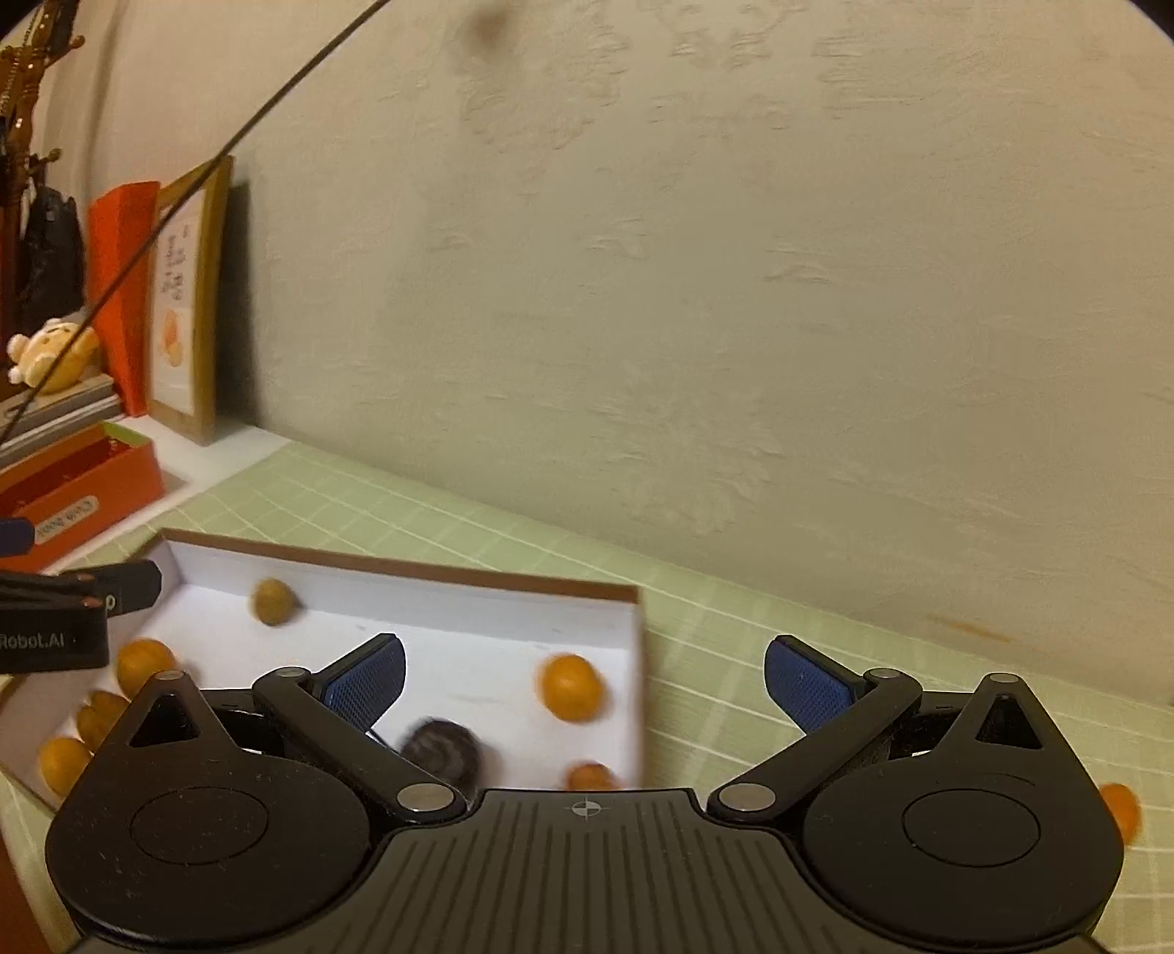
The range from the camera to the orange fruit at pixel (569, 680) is 25.5 cm.
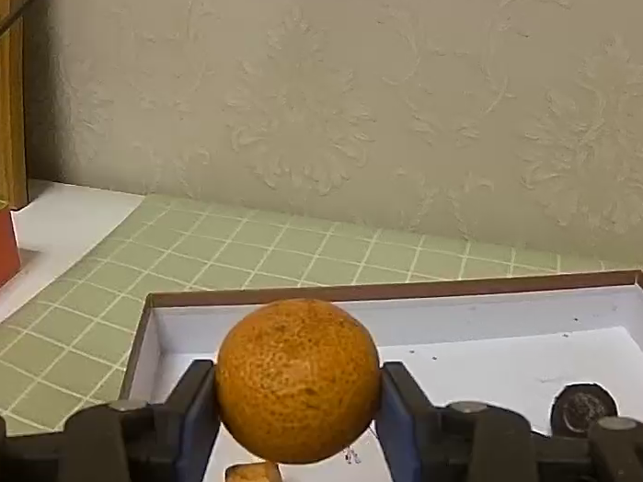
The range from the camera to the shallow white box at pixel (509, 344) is 43.6 cm.
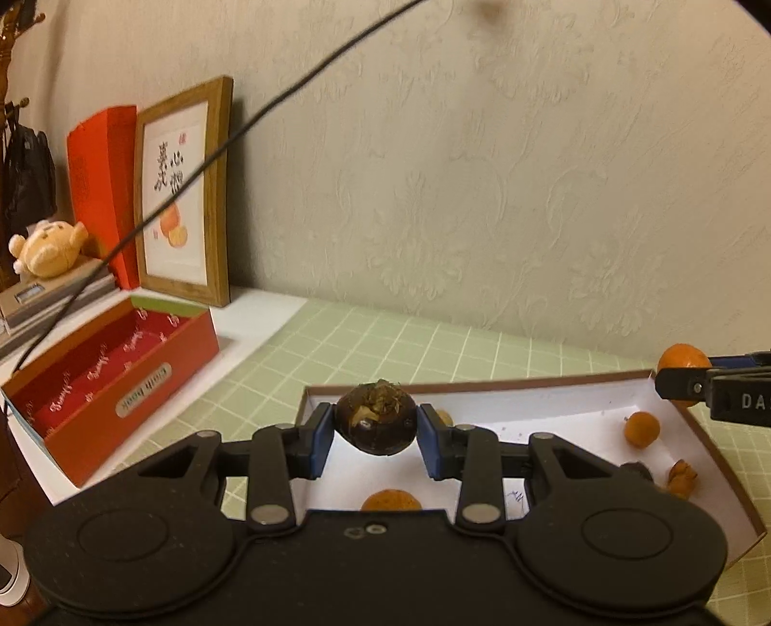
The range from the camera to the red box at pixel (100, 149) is 45.7 cm.
